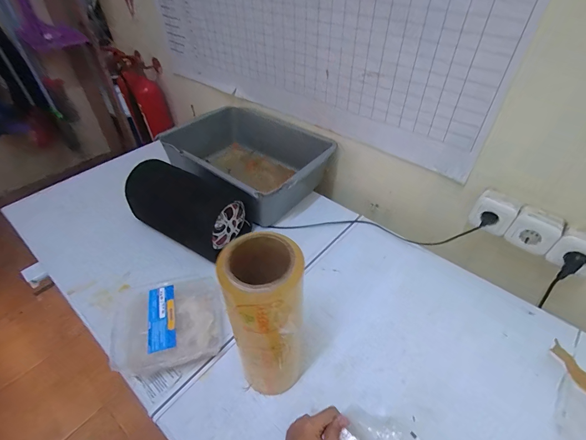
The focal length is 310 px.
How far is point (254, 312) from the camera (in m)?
0.44
